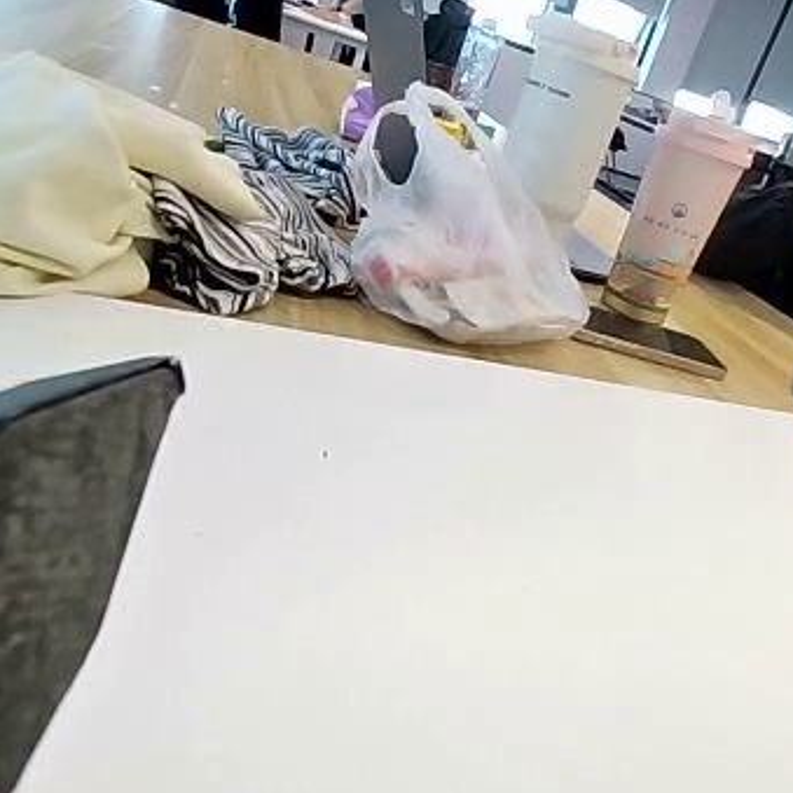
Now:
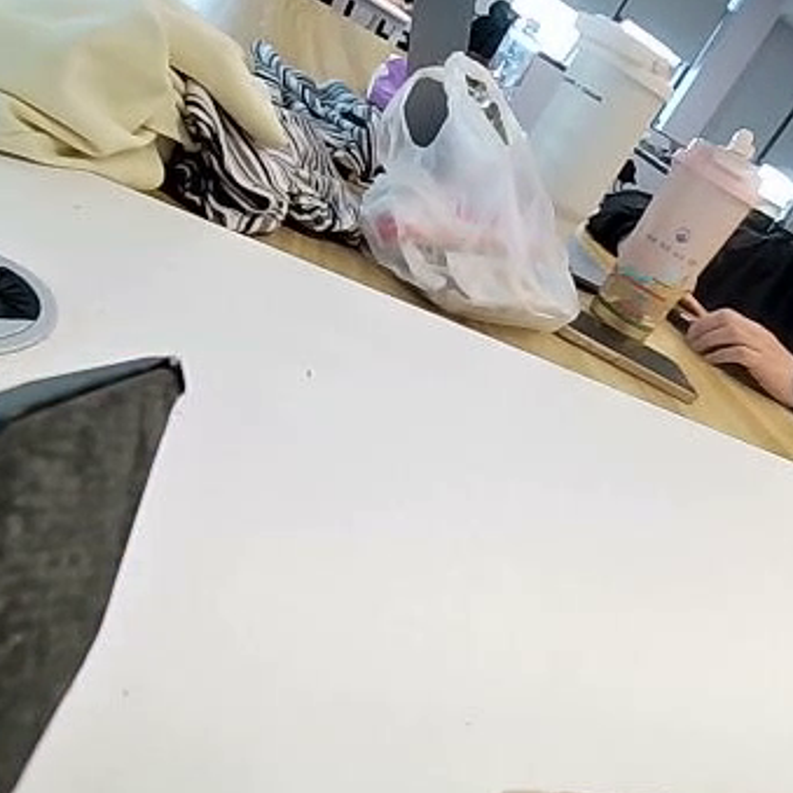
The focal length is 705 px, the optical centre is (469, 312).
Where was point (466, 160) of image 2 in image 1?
[445, 189]
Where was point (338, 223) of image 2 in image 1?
[331, 279]
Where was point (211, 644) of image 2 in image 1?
[268, 780]
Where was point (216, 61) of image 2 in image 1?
[176, 152]
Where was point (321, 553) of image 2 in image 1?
[366, 648]
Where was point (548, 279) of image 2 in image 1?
[551, 288]
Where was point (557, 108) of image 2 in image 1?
[527, 112]
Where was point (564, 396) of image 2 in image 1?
[589, 407]
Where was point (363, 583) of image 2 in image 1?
[414, 671]
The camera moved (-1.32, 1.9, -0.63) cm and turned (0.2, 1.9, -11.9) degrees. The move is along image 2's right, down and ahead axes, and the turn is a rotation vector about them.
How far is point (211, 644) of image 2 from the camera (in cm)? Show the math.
Match in image 1: (268, 780)
Lens distortion: small
Corrected for the turn = (268, 780) rotated by (-0.2, -1.9, 11.9) degrees = (148, 735)
Shift in y = 735 - 644 = 91 px
Pixels from centre = 735 - 312 = 423 px
Depth = (focal length · move down - pixels from centre · move ahead) / shift = (705 · 1.9 - 423 · (-0.63)) / 91 = (1339.5 - (-266.49)) / 91 = 1605.99 / 91 = 17.6 cm
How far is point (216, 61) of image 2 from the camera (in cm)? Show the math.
Match in image 1: (176, 152)
Lens distortion: small
Corrected for the turn = (176, 152) rotated by (-0.2, -1.9, 11.9) degrees = (188, 92)
Shift in y = 92 - 61 = 31 px
Pixels from centre = 92 - 312 = -220 px
Depth = (focal length · move down - pixels from centre · move ahead) / shift = (705 · 1.9 - (-220) · (-0.63)) / 31 = (1339.5 - 138.6) / 31 = 1200.9 / 31 = 38.7 cm
